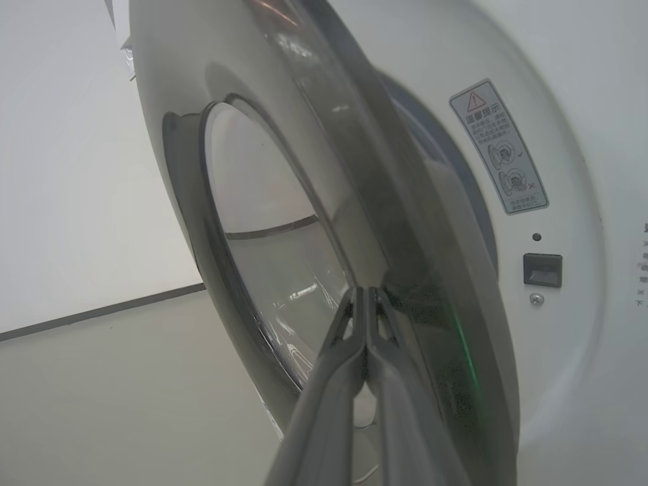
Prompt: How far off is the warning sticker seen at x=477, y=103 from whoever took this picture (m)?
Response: The depth is 0.197 meters.

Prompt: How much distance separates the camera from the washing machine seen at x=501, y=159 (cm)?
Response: I'd estimate 20.1 centimeters.

